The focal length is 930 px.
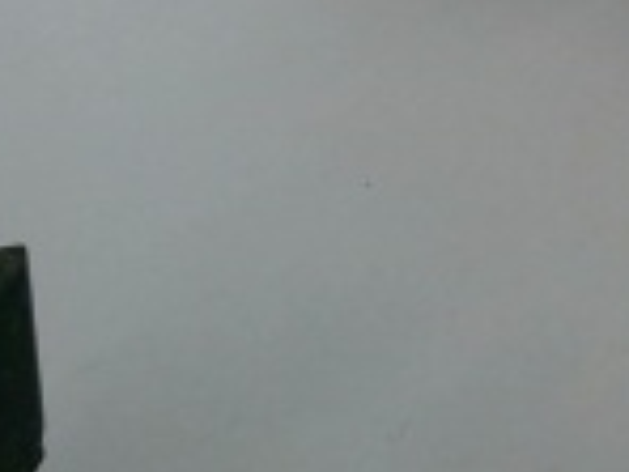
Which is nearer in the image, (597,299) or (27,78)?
(597,299)

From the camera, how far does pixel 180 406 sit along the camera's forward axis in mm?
184

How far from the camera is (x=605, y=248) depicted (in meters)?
0.207

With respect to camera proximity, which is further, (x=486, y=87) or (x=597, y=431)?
(x=486, y=87)

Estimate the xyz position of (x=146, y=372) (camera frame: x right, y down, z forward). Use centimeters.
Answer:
(-3.5, 2.8, 19.0)

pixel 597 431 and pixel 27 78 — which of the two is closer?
pixel 597 431

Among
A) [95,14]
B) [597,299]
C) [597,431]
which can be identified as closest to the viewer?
[597,431]

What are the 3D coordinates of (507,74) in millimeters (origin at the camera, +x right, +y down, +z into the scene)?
(53, -44, 253)

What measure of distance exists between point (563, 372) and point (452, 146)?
0.071m

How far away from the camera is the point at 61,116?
251mm

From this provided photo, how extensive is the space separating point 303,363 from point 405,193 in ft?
0.179

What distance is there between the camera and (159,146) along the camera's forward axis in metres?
0.240

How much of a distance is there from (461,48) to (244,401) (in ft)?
0.423

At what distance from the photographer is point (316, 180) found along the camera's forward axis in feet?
0.747

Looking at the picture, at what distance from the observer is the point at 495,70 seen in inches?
10.02

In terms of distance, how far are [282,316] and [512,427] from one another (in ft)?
0.174

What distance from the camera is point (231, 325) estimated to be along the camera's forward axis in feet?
0.650

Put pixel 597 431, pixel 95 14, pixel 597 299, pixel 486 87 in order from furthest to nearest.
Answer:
pixel 95 14 > pixel 486 87 > pixel 597 299 > pixel 597 431

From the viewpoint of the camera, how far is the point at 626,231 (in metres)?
0.211

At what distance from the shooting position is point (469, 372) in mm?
186

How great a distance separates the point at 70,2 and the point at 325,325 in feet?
0.506

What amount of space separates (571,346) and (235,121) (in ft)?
0.350

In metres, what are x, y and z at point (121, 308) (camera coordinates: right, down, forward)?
(-0.043, 0.016, 0.203)
